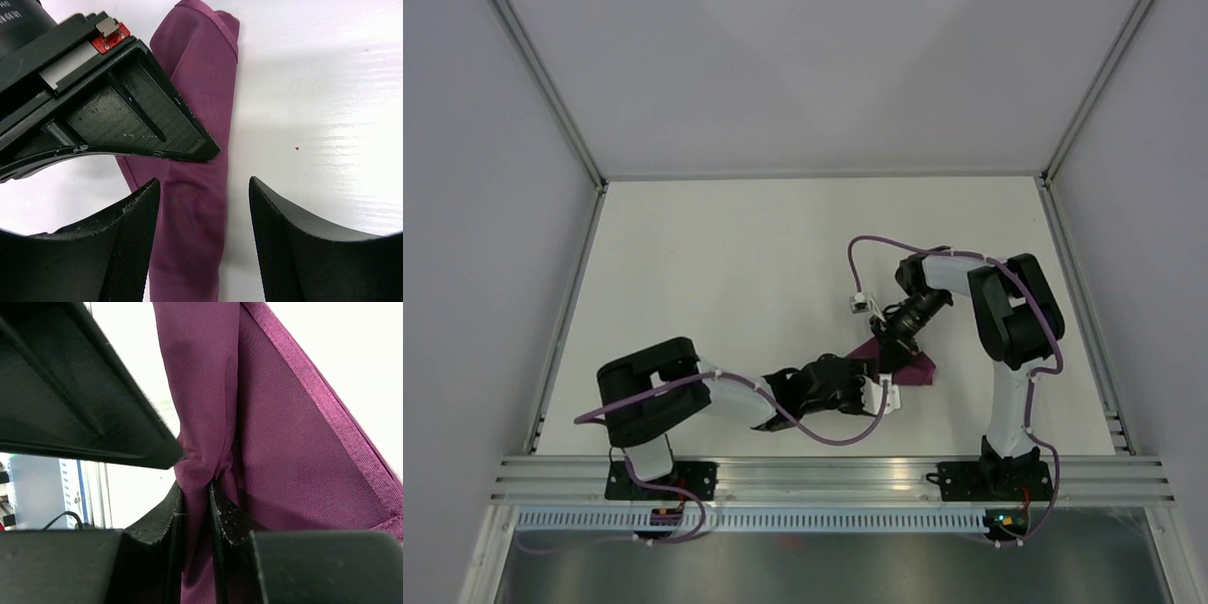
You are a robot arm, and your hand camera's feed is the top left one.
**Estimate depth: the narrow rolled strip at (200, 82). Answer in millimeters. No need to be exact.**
171 millimeters.

